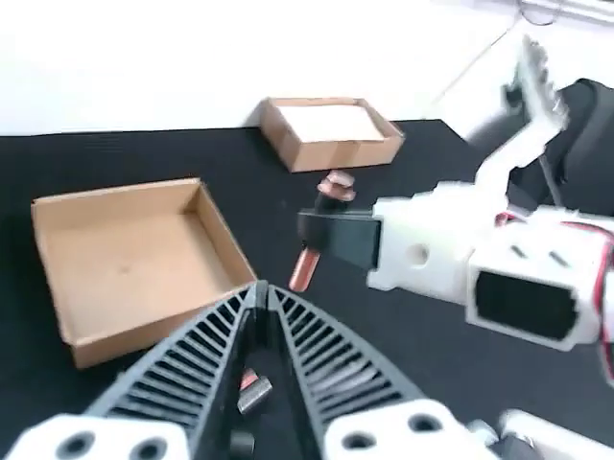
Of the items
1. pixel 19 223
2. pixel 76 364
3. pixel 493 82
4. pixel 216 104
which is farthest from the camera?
pixel 493 82

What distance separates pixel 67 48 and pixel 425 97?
0.605m

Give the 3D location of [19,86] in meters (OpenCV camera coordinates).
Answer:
(-0.308, -0.153, 0.466)

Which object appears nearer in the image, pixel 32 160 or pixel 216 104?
pixel 32 160

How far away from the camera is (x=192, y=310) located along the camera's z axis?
0.376 metres

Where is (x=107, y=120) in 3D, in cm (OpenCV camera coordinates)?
(-24.9, -13.7, 54.9)

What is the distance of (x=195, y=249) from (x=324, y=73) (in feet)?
1.194

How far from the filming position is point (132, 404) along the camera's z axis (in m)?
0.081

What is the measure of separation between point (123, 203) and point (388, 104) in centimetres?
52.9

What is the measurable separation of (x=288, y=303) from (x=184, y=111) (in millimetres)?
537

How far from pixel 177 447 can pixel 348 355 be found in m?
0.040

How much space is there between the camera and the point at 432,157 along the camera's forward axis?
2.535 ft

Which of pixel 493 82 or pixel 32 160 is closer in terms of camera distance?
pixel 32 160

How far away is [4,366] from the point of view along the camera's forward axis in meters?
0.328

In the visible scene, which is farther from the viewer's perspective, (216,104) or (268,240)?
(216,104)

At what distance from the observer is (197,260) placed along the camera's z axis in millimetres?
444

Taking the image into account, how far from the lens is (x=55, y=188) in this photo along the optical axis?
0.462m

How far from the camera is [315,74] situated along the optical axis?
65.5 cm

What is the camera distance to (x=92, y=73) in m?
0.496

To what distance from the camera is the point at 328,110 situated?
0.705m

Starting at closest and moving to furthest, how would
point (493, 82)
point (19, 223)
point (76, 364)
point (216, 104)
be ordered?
point (76, 364) < point (19, 223) < point (216, 104) < point (493, 82)

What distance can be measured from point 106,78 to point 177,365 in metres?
0.508

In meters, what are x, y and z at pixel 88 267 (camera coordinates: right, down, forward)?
(-0.201, 0.036, 0.403)
